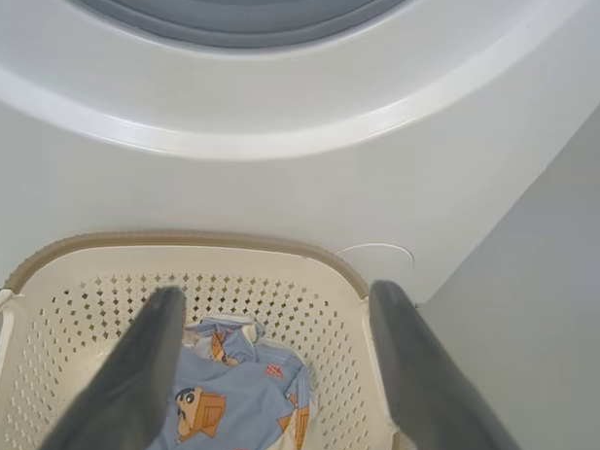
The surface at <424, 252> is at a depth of 47.2 cm.
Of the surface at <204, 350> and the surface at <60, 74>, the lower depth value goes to the surface at <60, 74>.
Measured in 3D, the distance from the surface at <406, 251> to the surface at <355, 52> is 22.2 cm.
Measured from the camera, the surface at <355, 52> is 30.7 cm away.
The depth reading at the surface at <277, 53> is 30.1 cm.
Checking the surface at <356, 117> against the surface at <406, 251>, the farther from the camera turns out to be the surface at <406, 251>.
